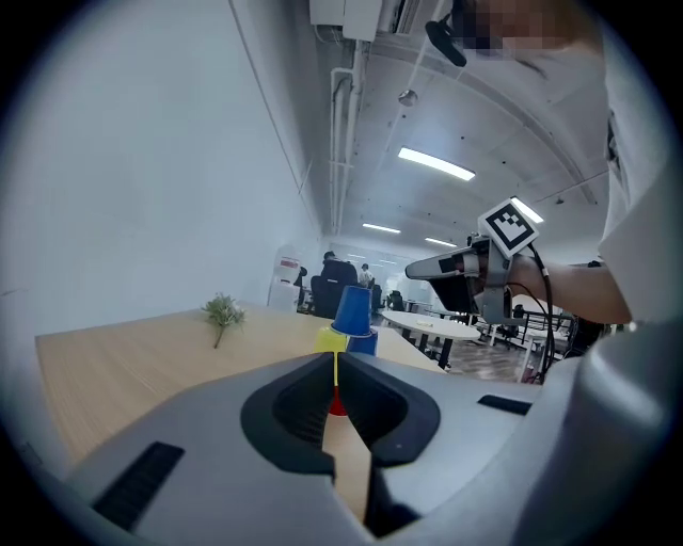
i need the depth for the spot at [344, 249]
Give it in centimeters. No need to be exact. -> Looks like 535 cm.
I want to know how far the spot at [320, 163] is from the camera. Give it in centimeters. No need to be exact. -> The depth is 283 cm.
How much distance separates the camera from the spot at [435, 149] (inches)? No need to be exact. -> Maybe 91 in.
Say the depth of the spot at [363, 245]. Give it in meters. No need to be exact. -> It's roughly 5.35 m from the lens.
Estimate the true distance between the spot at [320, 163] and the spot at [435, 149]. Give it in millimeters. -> Just about 2259 mm.
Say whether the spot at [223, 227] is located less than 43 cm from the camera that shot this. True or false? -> false
